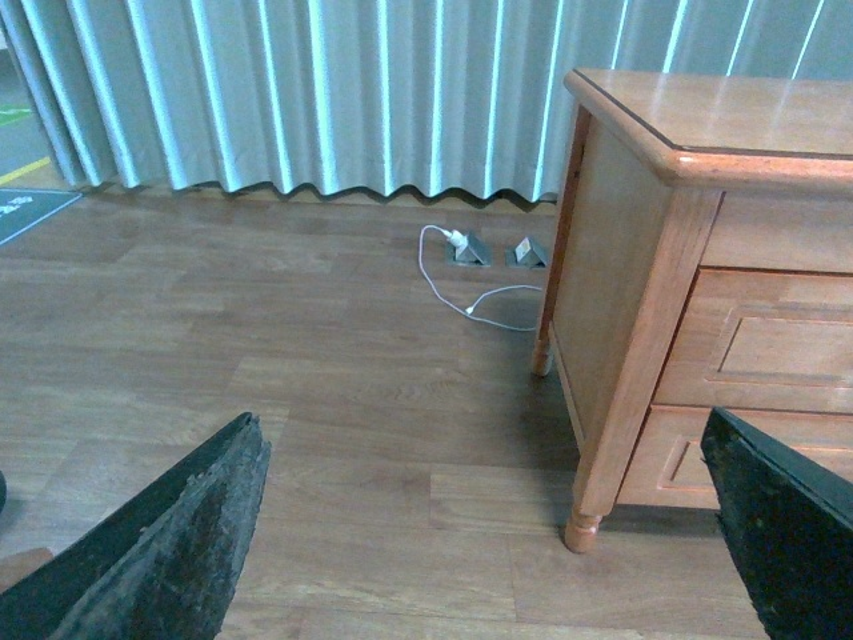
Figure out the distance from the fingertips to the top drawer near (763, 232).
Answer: 41.2 centimeters
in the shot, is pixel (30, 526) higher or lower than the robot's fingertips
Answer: lower
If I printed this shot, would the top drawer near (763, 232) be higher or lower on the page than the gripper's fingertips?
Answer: higher
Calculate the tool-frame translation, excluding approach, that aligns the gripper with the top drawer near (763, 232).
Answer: right: 25.5 centimeters; down: 7.2 centimeters
